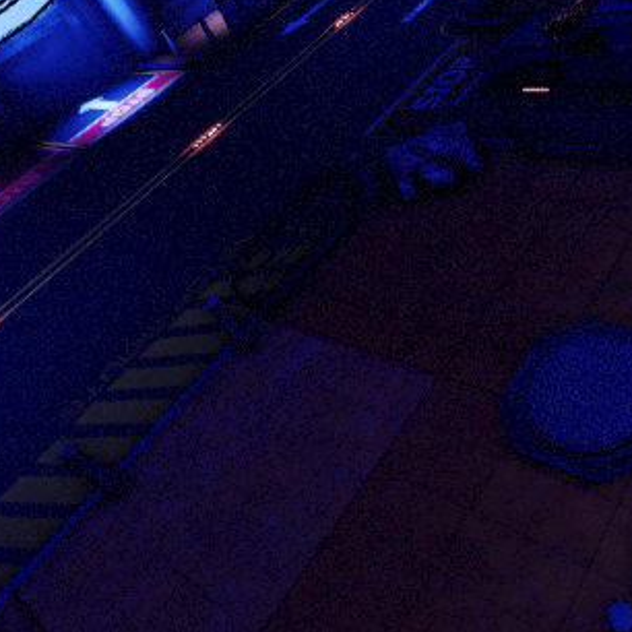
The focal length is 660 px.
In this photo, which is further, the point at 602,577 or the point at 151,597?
the point at 151,597

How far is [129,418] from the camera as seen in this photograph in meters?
11.6

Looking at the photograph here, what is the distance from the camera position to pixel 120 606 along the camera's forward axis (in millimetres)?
8710

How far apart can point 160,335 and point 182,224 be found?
378 cm

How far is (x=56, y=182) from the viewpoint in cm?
2184

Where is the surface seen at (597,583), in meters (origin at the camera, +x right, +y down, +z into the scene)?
(2.63, 2.47, 5.92)

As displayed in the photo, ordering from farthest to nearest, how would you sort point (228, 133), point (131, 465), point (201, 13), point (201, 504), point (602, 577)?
point (201, 13) → point (228, 133) → point (131, 465) → point (201, 504) → point (602, 577)

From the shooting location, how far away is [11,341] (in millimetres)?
15529

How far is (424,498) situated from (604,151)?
6.35 m

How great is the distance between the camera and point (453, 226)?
10570 millimetres

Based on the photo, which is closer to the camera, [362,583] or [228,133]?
[362,583]

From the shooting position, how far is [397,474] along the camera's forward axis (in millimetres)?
7893

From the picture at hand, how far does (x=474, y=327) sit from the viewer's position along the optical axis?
8.83 metres

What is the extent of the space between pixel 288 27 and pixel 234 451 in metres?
17.9

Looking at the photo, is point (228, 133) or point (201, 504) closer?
point (201, 504)

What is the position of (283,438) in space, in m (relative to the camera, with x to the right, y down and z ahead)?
(-0.34, 1.62, 9.22)

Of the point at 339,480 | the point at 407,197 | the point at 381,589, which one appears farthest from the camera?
the point at 407,197

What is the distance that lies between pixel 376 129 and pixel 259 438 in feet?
26.6

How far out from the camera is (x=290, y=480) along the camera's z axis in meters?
8.67

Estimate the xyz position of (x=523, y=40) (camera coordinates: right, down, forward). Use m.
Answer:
(3.89, -5.17, 11.56)

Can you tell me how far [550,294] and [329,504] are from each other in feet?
12.8

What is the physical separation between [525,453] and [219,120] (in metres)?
15.0

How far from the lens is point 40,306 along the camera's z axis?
16.1m
